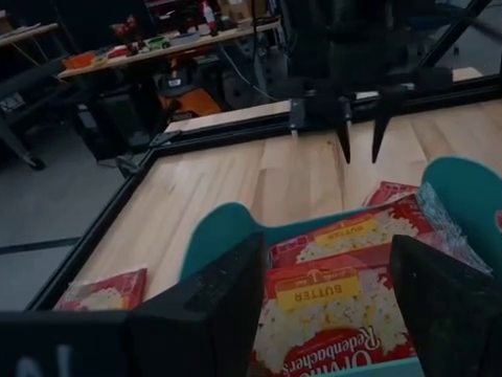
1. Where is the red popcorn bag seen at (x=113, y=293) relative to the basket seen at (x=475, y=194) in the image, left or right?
Left
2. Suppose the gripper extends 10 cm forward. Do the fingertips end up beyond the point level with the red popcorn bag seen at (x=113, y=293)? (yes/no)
No
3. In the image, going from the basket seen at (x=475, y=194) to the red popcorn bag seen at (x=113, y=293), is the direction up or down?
Down
